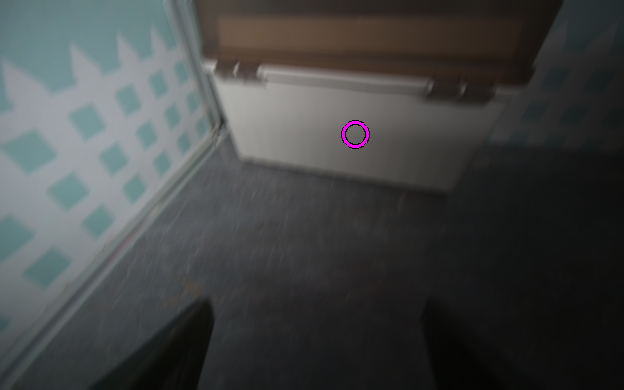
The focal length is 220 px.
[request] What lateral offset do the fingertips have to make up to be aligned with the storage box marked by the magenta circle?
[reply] Right: 0.045 m.
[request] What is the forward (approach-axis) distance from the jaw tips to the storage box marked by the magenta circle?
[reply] 0.182 m.
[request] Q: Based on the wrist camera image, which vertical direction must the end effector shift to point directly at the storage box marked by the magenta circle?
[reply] Up.
